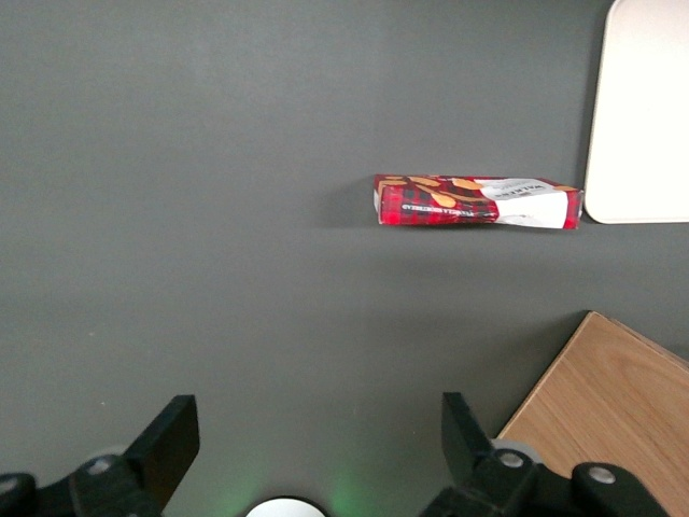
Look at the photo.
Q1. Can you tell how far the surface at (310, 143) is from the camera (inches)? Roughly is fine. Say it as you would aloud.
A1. Twenty inches

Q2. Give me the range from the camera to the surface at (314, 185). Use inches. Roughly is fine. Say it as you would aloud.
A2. Twenty-one inches

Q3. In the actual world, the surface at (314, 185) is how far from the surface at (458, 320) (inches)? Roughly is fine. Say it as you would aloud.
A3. Ten inches

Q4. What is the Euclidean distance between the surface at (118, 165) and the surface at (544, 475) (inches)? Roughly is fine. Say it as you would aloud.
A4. Twenty-two inches

